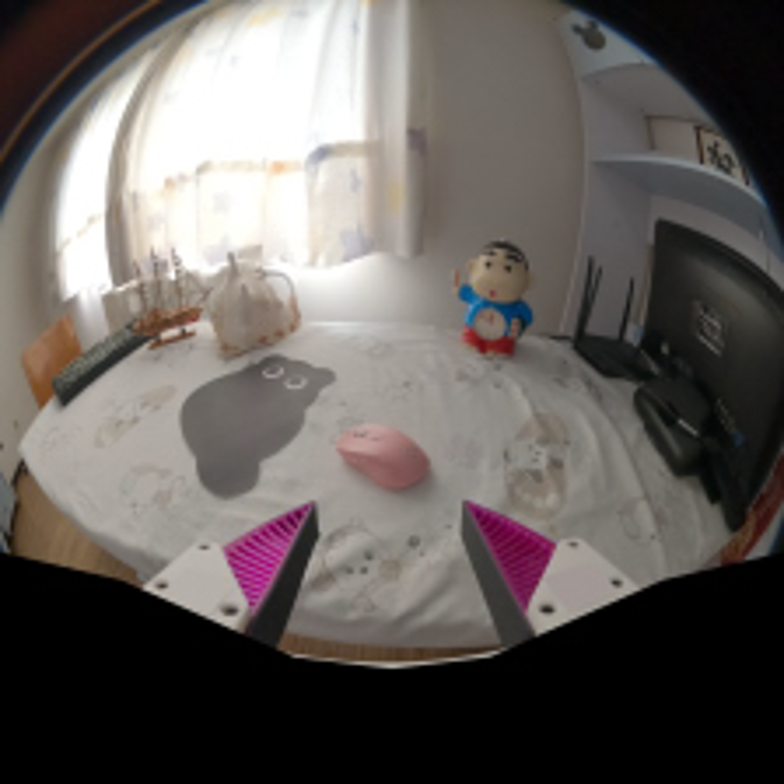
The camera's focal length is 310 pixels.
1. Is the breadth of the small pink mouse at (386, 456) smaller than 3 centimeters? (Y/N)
N
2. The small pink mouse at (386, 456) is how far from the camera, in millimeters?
~323 millimeters
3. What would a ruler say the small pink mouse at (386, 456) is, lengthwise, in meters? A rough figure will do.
~0.10 meters
